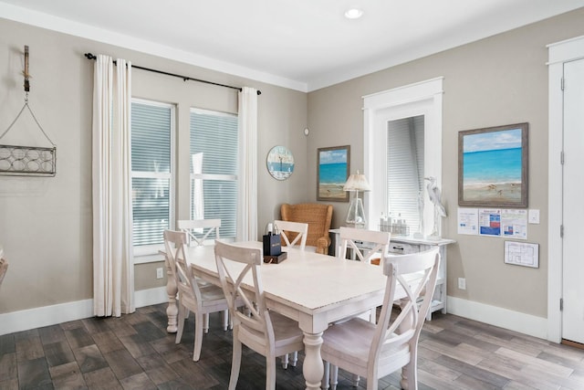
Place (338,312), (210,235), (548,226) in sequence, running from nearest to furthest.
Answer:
(338,312)
(548,226)
(210,235)

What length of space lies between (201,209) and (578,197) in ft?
12.2

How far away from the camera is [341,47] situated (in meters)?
3.95

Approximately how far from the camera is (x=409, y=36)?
360 centimetres

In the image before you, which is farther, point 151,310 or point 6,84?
point 151,310

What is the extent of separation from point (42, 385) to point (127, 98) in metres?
2.57

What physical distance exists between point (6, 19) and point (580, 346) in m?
5.49

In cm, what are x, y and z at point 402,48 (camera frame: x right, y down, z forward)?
(122, -161, 392)

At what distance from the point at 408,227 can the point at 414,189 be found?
461mm

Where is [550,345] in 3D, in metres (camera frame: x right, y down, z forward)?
(2.10, 1.22, 2.88)

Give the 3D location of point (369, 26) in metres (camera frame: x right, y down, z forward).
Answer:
(0.74, -1.62, 3.40)

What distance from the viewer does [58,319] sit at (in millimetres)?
3301

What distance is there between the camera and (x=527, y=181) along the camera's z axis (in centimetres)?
311

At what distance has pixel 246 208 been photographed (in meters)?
4.46

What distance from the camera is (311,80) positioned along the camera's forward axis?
5.15 meters

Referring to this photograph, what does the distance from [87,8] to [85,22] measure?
0.30m

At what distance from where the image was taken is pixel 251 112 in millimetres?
4543

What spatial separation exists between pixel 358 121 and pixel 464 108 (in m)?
1.35

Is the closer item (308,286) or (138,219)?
(308,286)

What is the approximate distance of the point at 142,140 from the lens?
3934 millimetres

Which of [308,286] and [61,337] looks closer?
[308,286]

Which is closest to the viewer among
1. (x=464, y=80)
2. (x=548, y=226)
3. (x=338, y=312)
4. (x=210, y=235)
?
(x=338, y=312)

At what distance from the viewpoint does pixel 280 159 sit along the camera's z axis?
4980mm
